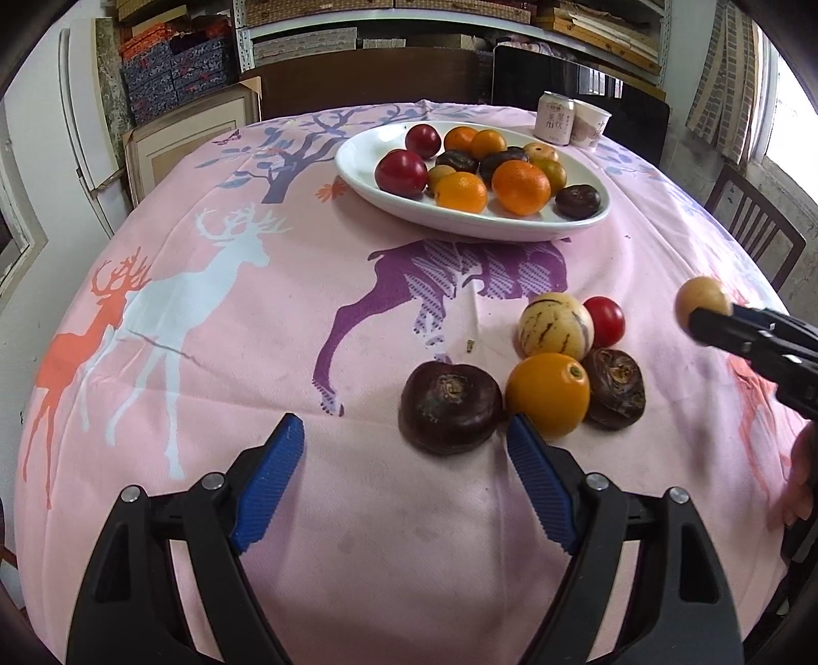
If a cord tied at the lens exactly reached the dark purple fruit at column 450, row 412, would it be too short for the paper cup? yes
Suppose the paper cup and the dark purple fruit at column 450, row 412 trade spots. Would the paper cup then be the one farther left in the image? yes
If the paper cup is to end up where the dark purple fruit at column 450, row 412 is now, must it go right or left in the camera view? left
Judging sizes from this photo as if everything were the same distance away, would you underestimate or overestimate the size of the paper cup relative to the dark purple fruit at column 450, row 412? underestimate
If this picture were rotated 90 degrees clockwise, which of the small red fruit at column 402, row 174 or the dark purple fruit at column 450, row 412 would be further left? the dark purple fruit
